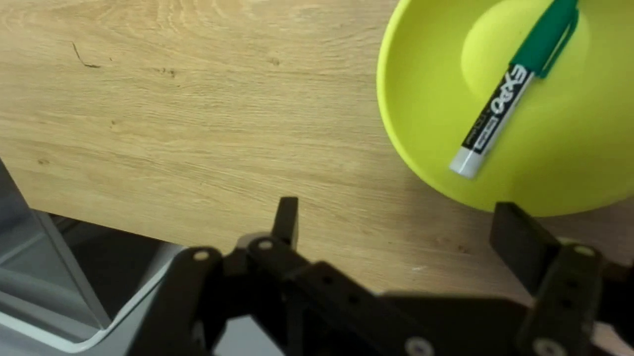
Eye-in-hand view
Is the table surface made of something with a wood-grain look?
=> Yes, the table surface has a wood-grain look.
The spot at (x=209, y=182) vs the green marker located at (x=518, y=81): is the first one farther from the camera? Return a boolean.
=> true
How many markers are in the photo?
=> One marker
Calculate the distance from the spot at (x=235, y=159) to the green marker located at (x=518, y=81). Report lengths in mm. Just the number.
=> 284
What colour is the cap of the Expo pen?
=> Dark green
